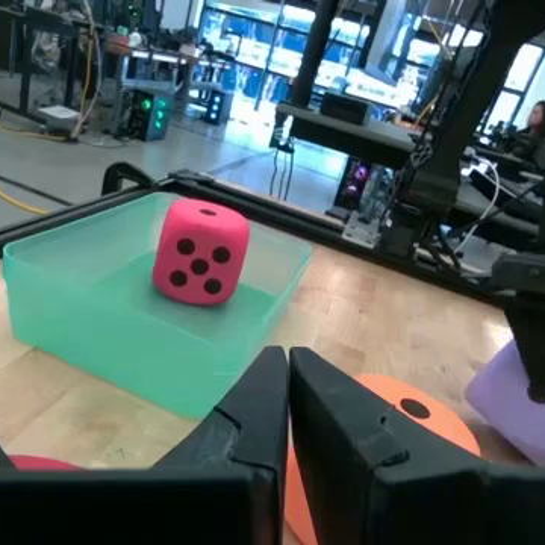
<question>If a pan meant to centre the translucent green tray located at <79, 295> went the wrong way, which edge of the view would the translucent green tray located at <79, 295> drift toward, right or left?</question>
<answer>left</answer>
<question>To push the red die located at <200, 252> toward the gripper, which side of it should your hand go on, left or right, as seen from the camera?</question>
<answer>left</answer>
